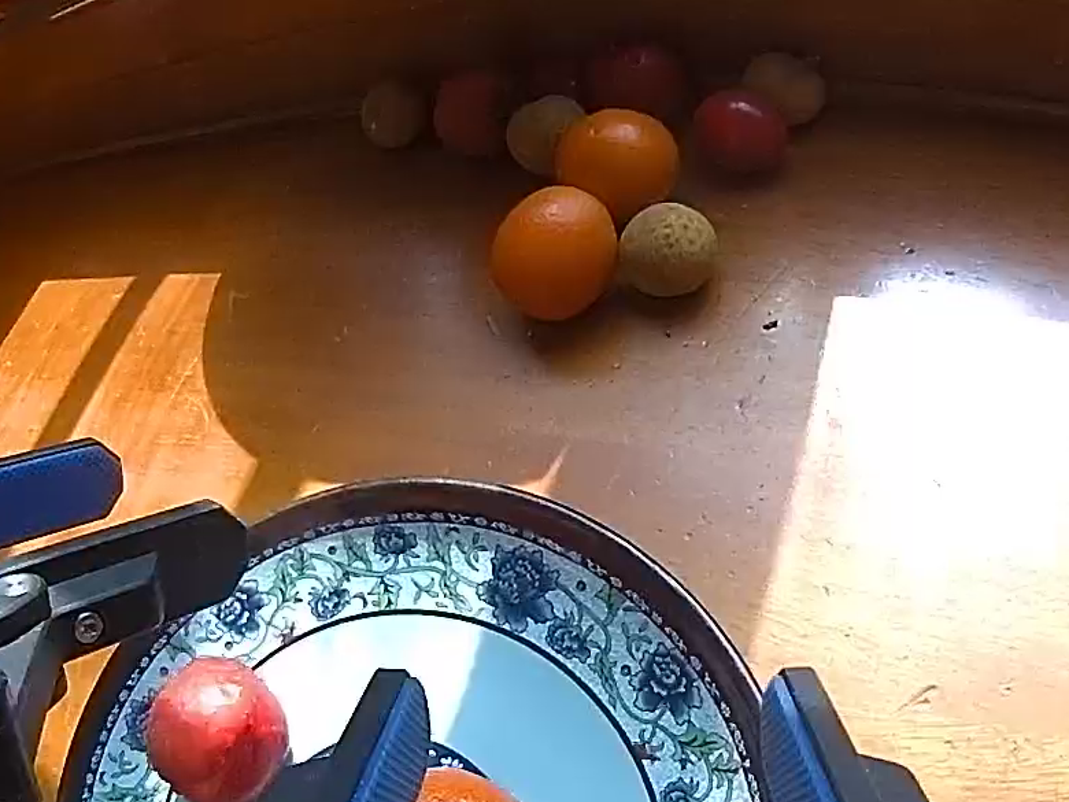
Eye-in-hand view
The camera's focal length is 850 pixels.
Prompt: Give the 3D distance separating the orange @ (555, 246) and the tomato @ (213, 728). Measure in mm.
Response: 139 mm

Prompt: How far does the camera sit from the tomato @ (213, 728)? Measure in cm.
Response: 15.8 cm

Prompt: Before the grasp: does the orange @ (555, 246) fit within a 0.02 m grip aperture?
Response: no

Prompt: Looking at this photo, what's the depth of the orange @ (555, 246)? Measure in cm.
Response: 20.6 cm

